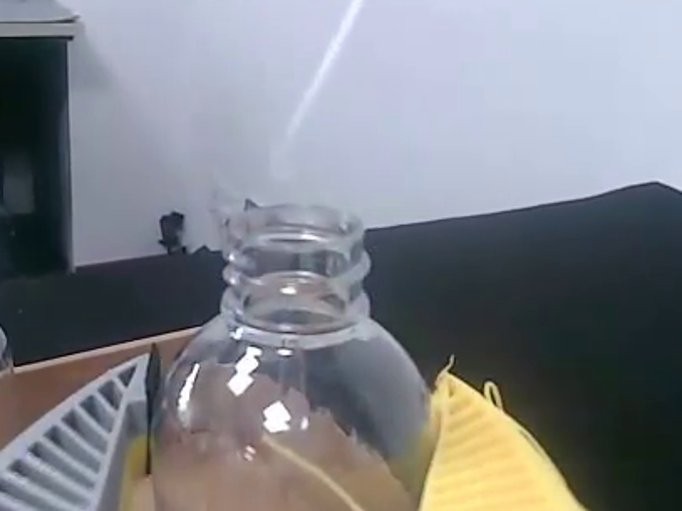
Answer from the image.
From the viewpoint, pixel (61, 183) is farther than pixel (302, 103) by approximately 0.40 m.
From the viewpoint of this photo, pixel (9, 168) is 1.65 m away.
When pixel (195, 15) and pixel (310, 300) are compared by camera distance, the farther is pixel (195, 15).
Seen from the camera, pixel (558, 111) lies at a depth of 0.83 m.
In this image, the depth of pixel (352, 456) is roughly 0.11 m.
Pixel (310, 300) lies at a distance from pixel (9, 168) of about 1.72 m.
